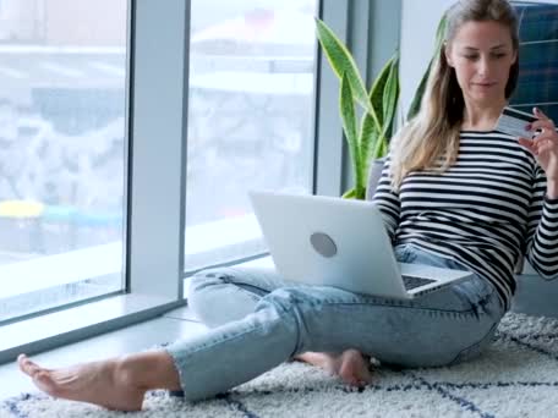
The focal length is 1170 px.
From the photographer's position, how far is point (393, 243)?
100 inches

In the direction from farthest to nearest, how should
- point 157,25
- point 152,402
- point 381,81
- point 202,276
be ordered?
1. point 381,81
2. point 157,25
3. point 202,276
4. point 152,402

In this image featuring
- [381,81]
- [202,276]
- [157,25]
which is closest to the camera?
[202,276]

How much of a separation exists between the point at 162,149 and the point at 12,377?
36.0 inches

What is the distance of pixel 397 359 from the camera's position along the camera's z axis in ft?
7.59

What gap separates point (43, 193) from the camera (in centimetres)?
293

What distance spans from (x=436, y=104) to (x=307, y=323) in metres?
0.69

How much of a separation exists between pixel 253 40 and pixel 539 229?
1.74 metres

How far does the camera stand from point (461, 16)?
97.8 inches

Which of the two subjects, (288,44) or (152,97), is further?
(288,44)

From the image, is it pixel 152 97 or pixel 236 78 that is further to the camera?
pixel 236 78

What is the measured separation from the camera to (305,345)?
217 centimetres

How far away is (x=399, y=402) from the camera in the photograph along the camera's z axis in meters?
2.14

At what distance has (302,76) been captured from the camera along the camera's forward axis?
4226 mm

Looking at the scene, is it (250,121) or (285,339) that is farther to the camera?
(250,121)

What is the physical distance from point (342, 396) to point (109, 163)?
126 cm

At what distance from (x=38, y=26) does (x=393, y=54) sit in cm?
168

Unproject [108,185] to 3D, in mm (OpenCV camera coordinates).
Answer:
(-463, -65, 3176)

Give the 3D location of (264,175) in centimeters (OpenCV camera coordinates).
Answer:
(-5, -12, 406)

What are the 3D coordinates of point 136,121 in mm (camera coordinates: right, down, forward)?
(-387, -237, 3177)

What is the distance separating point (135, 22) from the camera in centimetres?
315

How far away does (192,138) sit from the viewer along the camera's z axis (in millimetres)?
3628

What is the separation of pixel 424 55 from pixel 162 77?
1.25 m
